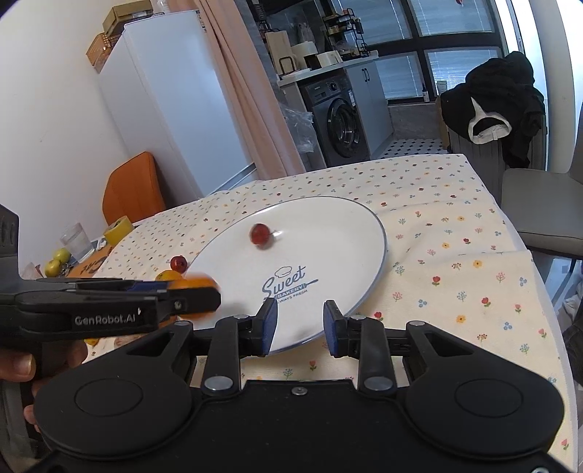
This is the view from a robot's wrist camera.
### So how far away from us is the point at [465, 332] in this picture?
159 millimeters

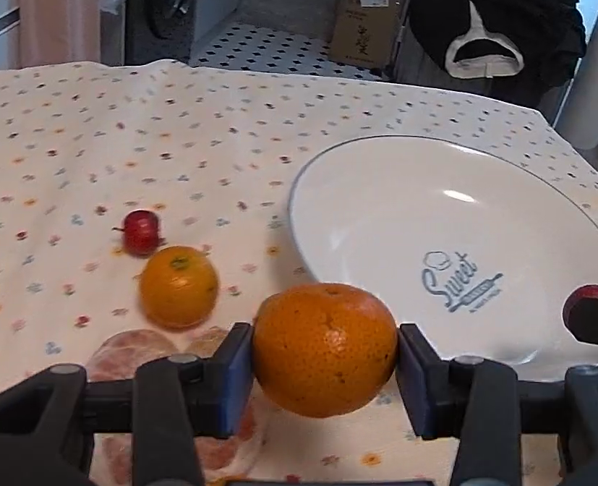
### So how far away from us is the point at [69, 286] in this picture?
265 millimeters

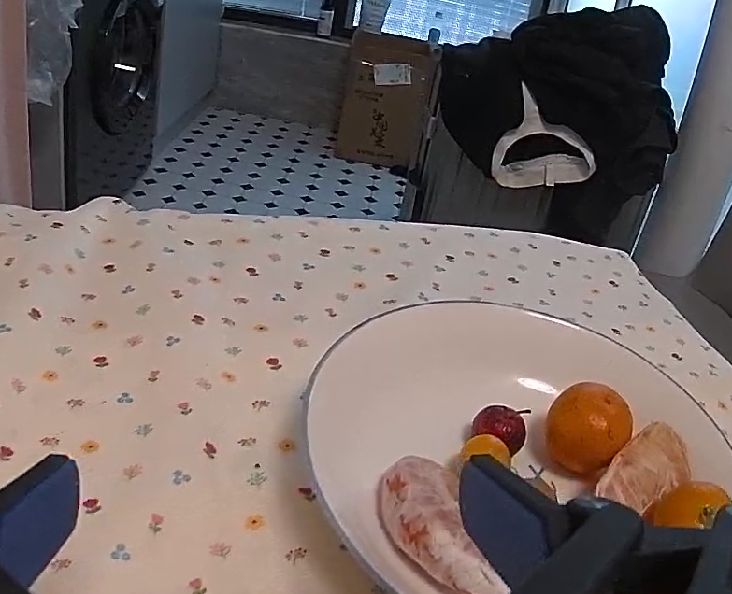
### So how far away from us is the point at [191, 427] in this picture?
288 millimeters

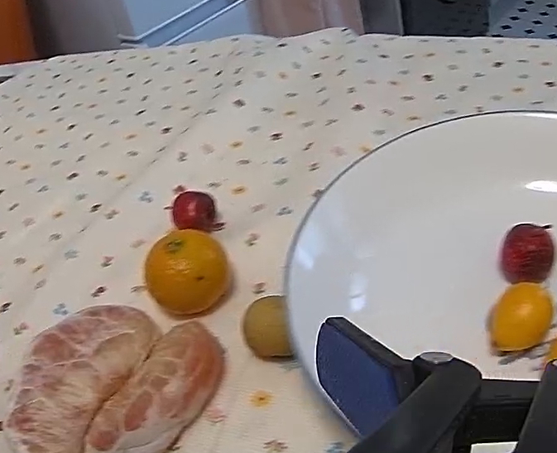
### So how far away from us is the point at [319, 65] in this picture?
467 millimeters

